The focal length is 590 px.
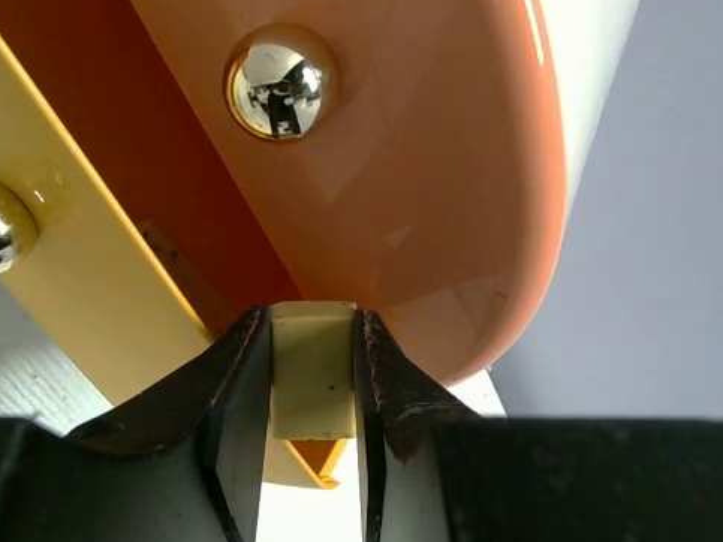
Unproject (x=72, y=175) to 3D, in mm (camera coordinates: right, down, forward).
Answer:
(-61, -20, 121)

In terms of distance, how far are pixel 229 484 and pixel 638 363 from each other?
603 mm

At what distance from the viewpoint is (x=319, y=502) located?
0.427 meters

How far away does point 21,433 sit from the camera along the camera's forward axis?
0.037 metres

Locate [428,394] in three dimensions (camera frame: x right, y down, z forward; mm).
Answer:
(10, 19, 91)

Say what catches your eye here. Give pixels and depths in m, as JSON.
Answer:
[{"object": "shiny knob", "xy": [279, 81], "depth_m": 0.108}, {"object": "tan eraser", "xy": [313, 370], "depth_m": 0.139}]

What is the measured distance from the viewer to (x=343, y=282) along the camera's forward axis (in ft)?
0.505

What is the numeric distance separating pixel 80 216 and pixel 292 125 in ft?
0.180

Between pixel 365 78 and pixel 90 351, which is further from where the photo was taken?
pixel 90 351

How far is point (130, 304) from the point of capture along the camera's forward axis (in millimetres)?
145

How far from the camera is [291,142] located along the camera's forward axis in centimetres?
13.0

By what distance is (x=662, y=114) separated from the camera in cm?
44.2

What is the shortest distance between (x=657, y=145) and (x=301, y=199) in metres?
0.406

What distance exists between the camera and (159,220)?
0.207 m

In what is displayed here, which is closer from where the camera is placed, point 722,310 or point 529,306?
point 529,306

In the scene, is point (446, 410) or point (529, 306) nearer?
point (446, 410)

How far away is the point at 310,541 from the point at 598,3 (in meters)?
0.386

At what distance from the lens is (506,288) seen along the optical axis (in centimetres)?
13.6
